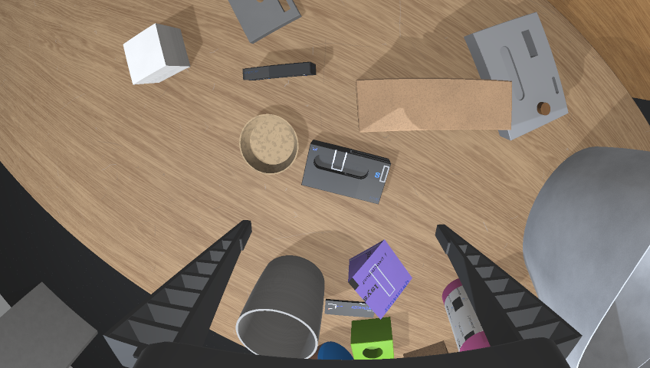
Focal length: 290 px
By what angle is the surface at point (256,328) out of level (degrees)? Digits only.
89
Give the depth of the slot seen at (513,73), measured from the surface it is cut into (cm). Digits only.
0.3
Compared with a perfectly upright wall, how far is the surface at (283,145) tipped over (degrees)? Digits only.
90
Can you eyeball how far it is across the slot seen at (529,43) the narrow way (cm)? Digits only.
1.0
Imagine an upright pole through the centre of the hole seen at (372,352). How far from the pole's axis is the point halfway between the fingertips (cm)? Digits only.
22.6
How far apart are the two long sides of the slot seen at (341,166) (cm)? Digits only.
1.4
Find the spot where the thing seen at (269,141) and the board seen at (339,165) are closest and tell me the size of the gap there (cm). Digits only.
1.0
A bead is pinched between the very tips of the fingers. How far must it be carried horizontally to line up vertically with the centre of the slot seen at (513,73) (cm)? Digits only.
18.2
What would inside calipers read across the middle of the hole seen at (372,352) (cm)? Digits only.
2.5
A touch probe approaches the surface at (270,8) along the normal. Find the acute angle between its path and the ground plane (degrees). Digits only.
90
